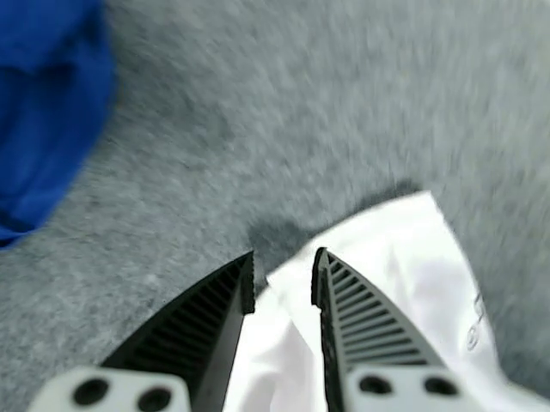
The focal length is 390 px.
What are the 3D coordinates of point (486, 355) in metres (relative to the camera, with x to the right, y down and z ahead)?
(0.115, 0.081, 0.211)

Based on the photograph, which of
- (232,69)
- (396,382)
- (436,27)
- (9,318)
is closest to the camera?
(396,382)

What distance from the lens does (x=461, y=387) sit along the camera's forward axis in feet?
0.236

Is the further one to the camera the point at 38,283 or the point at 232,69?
the point at 232,69

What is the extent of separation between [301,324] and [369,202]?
76mm

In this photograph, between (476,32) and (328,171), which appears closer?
(328,171)

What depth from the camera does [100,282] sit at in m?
0.184

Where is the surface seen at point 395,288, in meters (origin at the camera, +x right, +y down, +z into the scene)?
(0.063, 0.043, 0.203)

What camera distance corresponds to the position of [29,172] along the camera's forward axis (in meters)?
0.177

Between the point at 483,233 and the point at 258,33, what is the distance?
17.2cm

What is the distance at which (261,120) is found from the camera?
0.683ft

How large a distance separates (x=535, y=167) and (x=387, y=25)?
4.99 inches

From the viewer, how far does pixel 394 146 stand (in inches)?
8.77

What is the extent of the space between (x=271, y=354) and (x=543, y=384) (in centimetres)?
16.4

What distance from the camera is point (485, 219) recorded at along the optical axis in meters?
0.229

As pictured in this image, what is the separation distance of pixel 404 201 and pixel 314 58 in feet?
0.311

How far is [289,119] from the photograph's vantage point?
0.211 m

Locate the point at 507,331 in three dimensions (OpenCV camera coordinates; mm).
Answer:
(134, 72, 224)

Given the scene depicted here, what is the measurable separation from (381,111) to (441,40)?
0.063 m

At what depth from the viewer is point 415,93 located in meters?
0.230

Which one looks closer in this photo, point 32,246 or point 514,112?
point 32,246

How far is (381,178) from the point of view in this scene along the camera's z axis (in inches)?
8.62

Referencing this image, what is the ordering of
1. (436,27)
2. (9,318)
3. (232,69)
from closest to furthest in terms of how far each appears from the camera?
(9,318) < (232,69) < (436,27)
